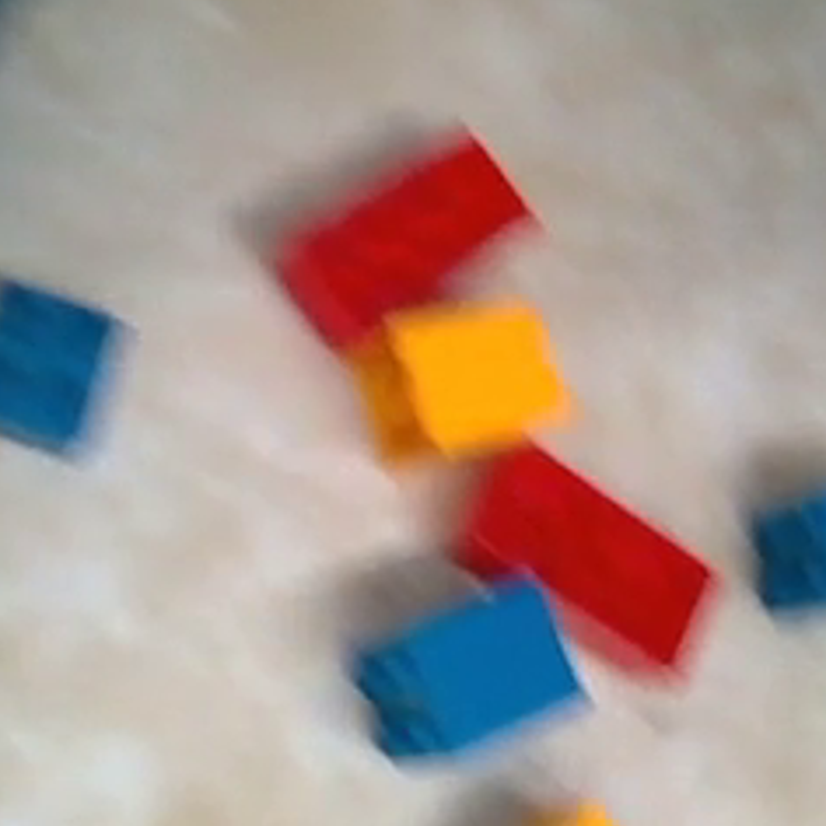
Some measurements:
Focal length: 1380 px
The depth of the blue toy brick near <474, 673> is 31.5 centimeters.
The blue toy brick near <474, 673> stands 3.2 centimeters high.
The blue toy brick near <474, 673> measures 3.1 centimeters across.
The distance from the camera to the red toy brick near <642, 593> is 34.8 centimeters.
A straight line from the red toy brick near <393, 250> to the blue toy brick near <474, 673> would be 10.8 centimeters long.
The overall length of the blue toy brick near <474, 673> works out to 4.9 centimeters.
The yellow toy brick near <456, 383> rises 3.2 centimeters from the table.
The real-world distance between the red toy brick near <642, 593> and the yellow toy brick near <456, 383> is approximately 7.2 centimeters.
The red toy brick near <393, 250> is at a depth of 35.1 centimeters.
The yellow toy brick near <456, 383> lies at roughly 33.5 centimeters from the camera.
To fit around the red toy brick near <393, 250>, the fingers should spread 3.2 centimeters.
